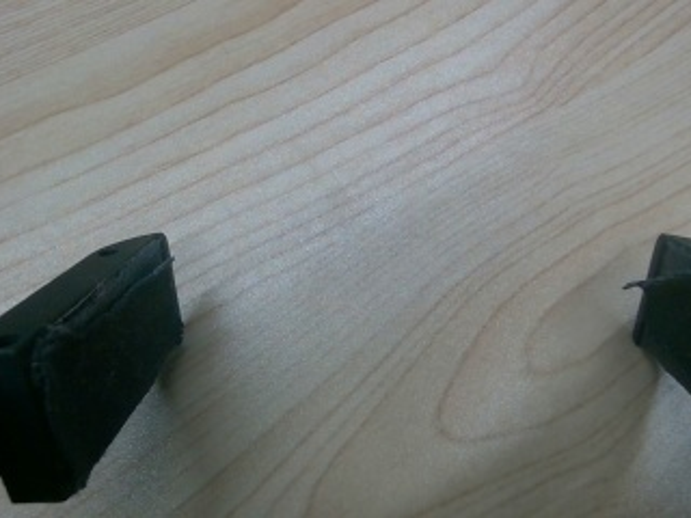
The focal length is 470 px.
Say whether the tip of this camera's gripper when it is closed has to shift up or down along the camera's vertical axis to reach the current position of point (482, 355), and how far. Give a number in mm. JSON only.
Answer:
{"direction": "down", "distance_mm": 17}

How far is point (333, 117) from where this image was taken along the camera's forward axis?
118mm

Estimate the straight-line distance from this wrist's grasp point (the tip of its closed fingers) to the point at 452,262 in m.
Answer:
0.01

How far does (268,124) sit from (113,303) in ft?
0.21

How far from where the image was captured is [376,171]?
0.365 ft

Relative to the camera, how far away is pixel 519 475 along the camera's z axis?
0.08 meters

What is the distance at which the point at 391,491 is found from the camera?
0.08 metres

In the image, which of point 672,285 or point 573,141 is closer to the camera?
point 672,285

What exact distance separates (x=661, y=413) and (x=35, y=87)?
16.4cm

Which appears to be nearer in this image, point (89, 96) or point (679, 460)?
point (679, 460)

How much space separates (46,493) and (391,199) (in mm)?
80

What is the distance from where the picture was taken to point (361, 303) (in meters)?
0.10

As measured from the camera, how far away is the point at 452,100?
0.12m

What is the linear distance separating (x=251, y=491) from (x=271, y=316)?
3.3 cm

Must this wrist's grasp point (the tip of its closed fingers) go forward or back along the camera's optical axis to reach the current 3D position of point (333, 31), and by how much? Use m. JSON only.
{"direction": "forward", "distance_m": 0.019}

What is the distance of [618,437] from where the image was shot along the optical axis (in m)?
0.09

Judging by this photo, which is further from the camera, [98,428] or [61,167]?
[61,167]

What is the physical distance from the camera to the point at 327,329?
0.316 feet

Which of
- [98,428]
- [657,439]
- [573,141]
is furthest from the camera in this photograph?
[573,141]

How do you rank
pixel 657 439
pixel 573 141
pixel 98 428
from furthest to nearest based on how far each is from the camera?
pixel 573 141 → pixel 657 439 → pixel 98 428

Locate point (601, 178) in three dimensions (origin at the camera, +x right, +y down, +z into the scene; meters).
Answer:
(0.061, -0.019, 0.108)

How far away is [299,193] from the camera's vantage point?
110mm

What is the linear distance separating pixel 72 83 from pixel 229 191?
0.06 m

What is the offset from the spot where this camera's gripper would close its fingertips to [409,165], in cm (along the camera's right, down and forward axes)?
(-0.1, -2.4, 0.1)

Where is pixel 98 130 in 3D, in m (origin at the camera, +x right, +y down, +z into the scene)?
(-0.061, -0.032, 0.119)

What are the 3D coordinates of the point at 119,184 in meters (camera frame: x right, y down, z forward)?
(-0.053, -0.017, 0.112)
